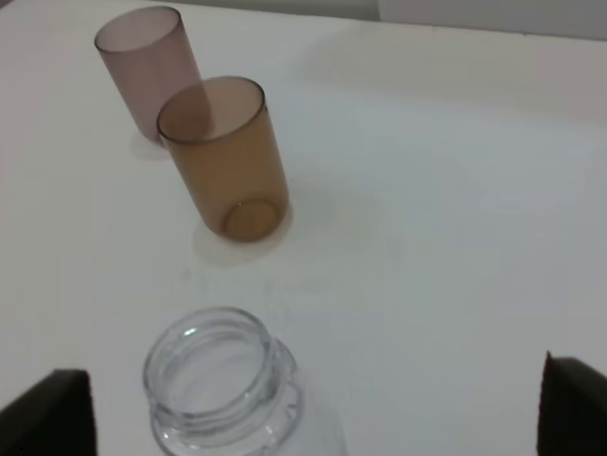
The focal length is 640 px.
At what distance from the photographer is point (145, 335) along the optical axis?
0.394 m

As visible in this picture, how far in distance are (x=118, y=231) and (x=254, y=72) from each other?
0.677 feet

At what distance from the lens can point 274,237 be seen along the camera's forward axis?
0.430m

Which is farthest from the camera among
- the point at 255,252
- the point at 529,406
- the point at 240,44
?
the point at 240,44

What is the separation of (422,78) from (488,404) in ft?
0.953

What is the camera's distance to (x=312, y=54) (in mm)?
584

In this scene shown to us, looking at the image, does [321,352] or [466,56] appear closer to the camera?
[321,352]

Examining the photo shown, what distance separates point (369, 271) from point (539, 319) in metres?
0.100

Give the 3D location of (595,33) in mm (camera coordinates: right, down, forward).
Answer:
(232, -154, 518)

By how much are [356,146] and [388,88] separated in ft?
0.237

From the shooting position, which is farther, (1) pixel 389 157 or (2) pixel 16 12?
(2) pixel 16 12

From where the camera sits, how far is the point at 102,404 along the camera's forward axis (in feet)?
1.200

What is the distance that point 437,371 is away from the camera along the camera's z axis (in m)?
0.334

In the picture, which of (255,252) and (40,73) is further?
(40,73)

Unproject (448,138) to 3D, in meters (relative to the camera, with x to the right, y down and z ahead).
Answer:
(0.103, -0.064, 0.461)

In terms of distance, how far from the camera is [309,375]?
13.77 inches

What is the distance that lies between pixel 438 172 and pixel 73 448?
36.8 centimetres

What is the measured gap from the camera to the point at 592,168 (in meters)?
0.409

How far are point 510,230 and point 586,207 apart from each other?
4.6 cm

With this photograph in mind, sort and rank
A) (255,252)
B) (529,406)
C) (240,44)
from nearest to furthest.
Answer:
(529,406) < (255,252) < (240,44)

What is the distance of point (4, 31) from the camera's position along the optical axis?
77.3cm

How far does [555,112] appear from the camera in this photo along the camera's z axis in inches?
17.86

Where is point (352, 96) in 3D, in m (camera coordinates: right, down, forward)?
(0.040, -0.108, 0.525)
